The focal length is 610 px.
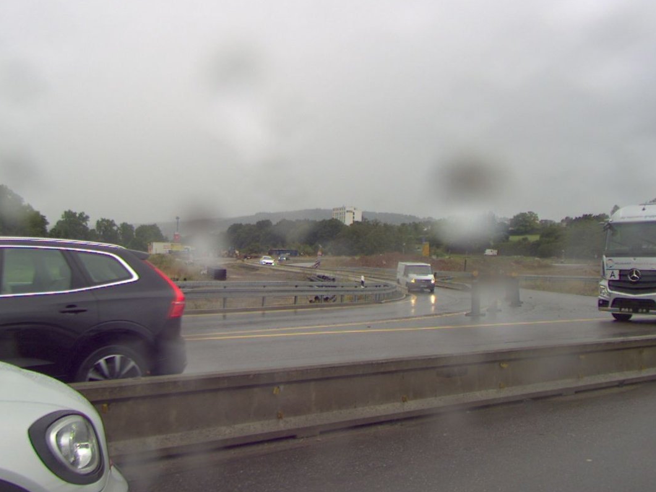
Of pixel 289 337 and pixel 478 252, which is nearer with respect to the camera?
pixel 289 337

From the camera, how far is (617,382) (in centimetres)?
830

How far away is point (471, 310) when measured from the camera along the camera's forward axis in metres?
21.1

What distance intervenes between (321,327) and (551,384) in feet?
22.9

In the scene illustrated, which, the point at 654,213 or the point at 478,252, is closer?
the point at 654,213

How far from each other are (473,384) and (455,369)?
13.7 inches

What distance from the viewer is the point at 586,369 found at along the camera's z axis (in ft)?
26.7

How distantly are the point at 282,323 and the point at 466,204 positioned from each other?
12016 millimetres

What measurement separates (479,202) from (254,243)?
19070mm

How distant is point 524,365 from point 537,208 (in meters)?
17.3

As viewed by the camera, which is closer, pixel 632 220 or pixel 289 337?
pixel 289 337

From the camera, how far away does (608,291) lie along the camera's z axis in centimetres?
2060

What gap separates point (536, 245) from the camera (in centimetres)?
2369

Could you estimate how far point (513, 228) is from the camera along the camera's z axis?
23874 mm

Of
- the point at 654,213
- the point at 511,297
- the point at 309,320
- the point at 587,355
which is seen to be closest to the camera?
the point at 587,355

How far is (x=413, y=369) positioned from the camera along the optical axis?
6272mm

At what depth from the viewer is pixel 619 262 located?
20.3 meters

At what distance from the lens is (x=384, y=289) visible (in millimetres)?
35737

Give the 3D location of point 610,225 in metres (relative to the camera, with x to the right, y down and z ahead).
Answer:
(8.75, -0.59, 20.46)

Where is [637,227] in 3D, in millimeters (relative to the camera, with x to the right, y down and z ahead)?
(9346, -510, 20081)

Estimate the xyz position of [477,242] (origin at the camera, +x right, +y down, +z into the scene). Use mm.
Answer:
(5671, -104, 24240)

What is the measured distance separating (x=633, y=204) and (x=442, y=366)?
16.3 meters

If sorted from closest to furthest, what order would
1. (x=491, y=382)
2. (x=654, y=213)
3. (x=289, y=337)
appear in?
(x=491, y=382) → (x=289, y=337) → (x=654, y=213)
